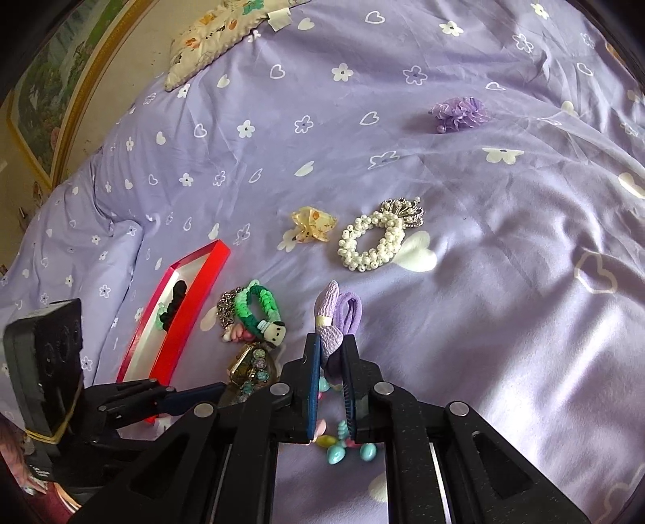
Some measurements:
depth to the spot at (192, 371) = 23cm.
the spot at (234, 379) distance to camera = 17cm.
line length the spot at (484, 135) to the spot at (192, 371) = 43cm.
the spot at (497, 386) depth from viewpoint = 8cm.
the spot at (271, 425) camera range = 7cm.
